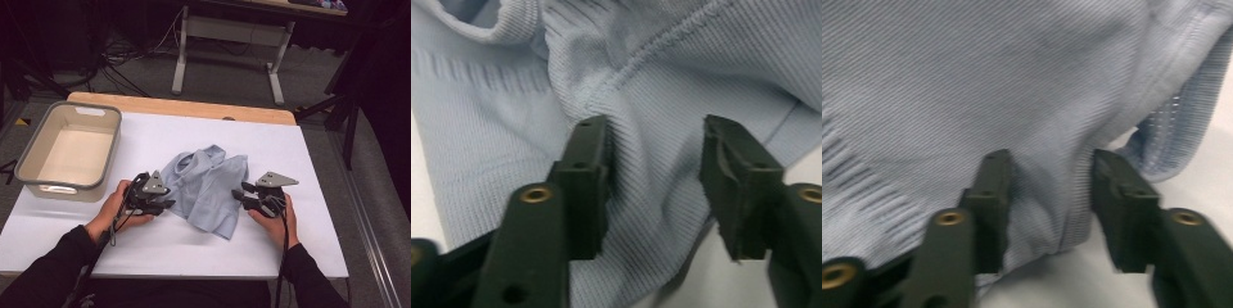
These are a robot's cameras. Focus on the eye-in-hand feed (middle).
Figure out whether the spot at pixel (634, 152) or the spot at pixel (413, 146) is nearer the camera.
Options: the spot at pixel (634, 152) | the spot at pixel (413, 146)
the spot at pixel (634, 152)

How far off is the ribbed cloth at (653, 162) from the spot at pixel (458, 191)?
Options: 64 mm | 122 mm
64 mm

Guess how far the ribbed cloth at (653, 162) is from the lens.
Options: 106 mm | 187 mm
106 mm

The spot at pixel (644, 151) — depth?
Options: 190 mm | 57 mm | 104 mm
104 mm

Tell me the distance from the camera to the spot at pixel (458, 191).
Options: 176 mm | 108 mm
108 mm

